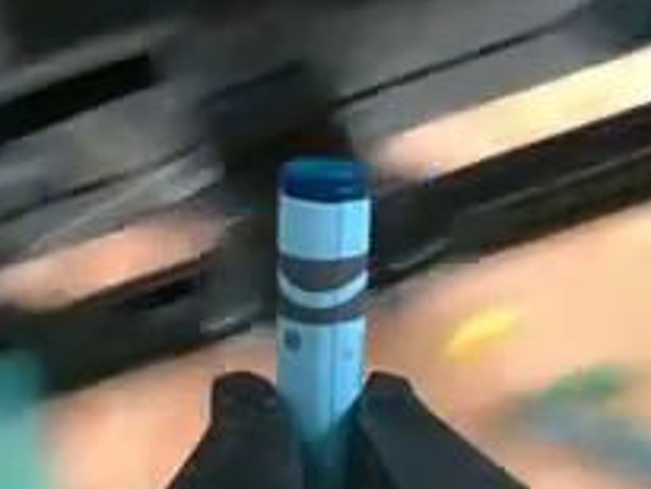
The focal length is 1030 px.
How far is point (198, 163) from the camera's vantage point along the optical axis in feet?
1.771

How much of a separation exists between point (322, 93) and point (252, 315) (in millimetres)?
127

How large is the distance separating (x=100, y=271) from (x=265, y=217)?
0.181 m

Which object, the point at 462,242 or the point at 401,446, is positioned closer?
the point at 401,446

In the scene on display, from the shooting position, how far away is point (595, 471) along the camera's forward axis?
16.92 inches

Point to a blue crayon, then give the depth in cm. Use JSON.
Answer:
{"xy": [319, 284], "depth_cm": 9.3}

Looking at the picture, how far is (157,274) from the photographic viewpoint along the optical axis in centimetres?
63.0

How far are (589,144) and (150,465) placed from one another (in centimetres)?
31.9

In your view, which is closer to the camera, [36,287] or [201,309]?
[201,309]

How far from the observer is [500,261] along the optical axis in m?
0.572

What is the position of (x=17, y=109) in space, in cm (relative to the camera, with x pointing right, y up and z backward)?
(-28.7, 12.6, -93.8)

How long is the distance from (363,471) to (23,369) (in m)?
0.524

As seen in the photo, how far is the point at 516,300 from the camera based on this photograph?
54.1 cm

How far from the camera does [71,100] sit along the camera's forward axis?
95.2 centimetres

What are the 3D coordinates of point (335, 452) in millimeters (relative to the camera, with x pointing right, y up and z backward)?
(1, -17, -85)

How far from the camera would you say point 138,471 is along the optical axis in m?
0.509

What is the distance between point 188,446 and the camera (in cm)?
51.5

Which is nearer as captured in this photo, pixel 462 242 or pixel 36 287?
pixel 462 242
